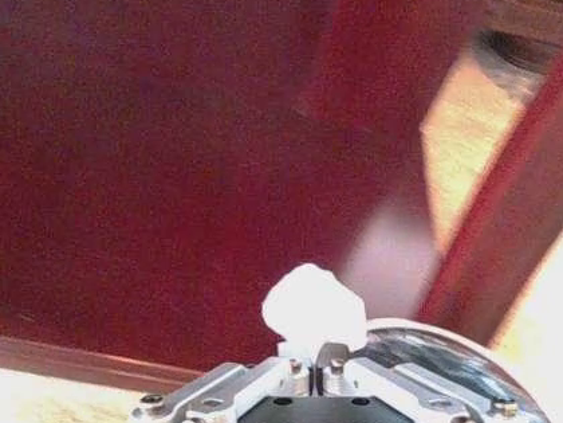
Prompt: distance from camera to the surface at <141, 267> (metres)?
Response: approximately 0.575 m

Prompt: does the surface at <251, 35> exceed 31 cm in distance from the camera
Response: yes

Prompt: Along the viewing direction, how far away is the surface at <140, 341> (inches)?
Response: approximately 20.6 in

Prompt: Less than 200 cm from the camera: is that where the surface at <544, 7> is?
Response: yes

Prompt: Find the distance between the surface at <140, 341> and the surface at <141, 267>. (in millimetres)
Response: approximately 87 mm

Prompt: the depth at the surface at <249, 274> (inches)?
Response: approximately 23.5 in

